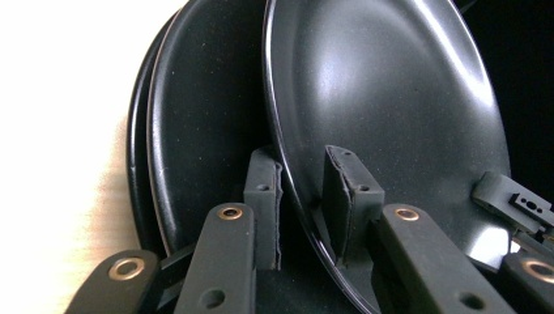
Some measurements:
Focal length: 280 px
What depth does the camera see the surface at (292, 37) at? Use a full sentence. From the lens, the surface at (292, 37) is about 5.2 inches away.
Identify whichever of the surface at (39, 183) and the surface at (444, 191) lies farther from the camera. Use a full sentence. Between the surface at (39, 183) and the surface at (444, 191), the one lying at greater depth is the surface at (444, 191).
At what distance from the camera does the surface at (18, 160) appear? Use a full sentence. The range from the camera to the surface at (18, 160) is 3.4 inches.
